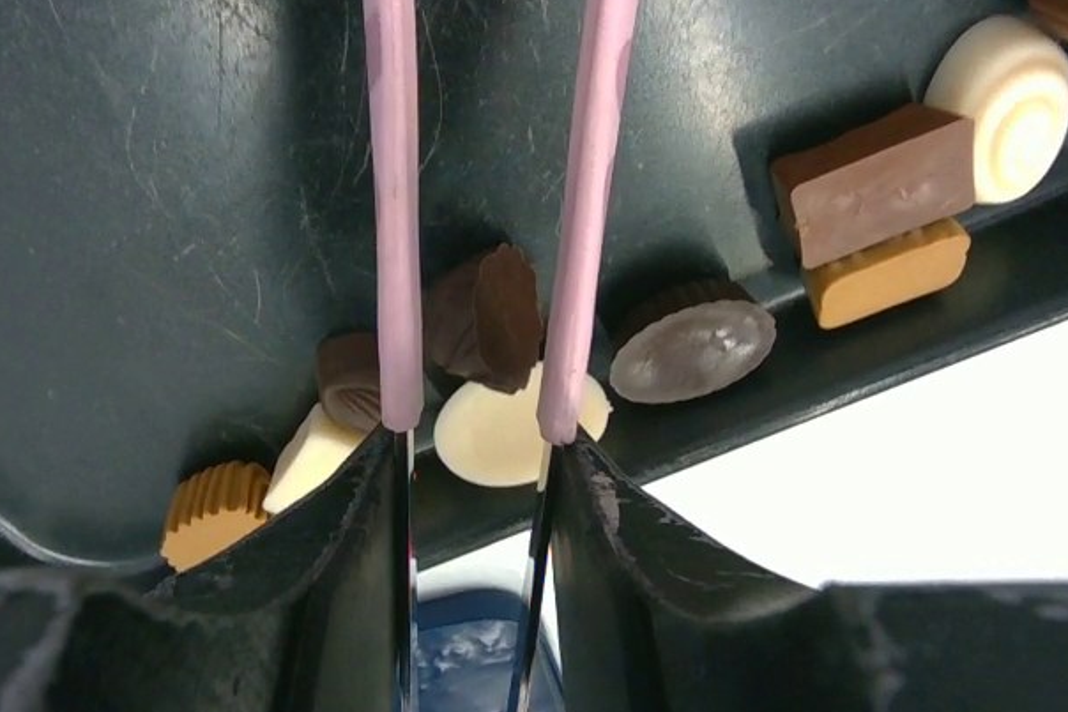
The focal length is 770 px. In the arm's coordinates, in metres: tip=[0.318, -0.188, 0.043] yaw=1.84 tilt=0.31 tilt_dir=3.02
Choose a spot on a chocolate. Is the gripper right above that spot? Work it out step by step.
Chocolate: pixel (881, 182)
Going straight down, the gripper lands at: (474, 398)
Gap right in the picture ≈ 0.082 m
Gap up in the picture ≈ 0.040 m
Picture right, in the arm's axes = (cos(yaw), sin(yaw)) = (cos(1.84), sin(1.84)) = (-0.266, 0.964)
Picture up, in the arm's axes = (-sin(yaw), cos(yaw)) = (-0.964, -0.266)
Move = gap right × picture right + gap up × picture up = 0.082 × (-0.266, 0.964) + 0.040 × (-0.964, -0.266) = (-0.060, 0.068) m
Target = tip + move = (0.318, -0.188) + (-0.060, 0.068) = (0.258, -0.120) m
Distance to move = √((-0.060)² + 0.068²) = 0.091 m
Lined up (within 0.02 m)? 0.091 ≥ 0.02, so no
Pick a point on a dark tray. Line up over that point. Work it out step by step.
Dark tray: pixel (53, 191)
Going straight down, the gripper lands at: (474, 398)
Gap right in the picture ≈ -0.077 m
Gap up in the picture ≈ 0.041 m
Picture right, in the arm's axes = (cos(yaw), sin(yaw)) = (cos(1.84), sin(1.84)) = (-0.266, 0.964)
Picture up, in the arm's axes = (-sin(yaw), cos(yaw)) = (-0.964, -0.266)
Move = gap right × picture right + gap up × picture up = -0.077 × (-0.266, 0.964) + 0.041 × (-0.964, -0.266) = (-0.019, -0.085) m
Target = tip + move = (0.318, -0.188) + (-0.019, -0.085) = (0.299, -0.273) m
Distance to move = √((-0.019)² + (-0.085)²) = 0.087 m
Lined up before moving (within 0.02 m)? 0.087 ≥ 0.02, so no
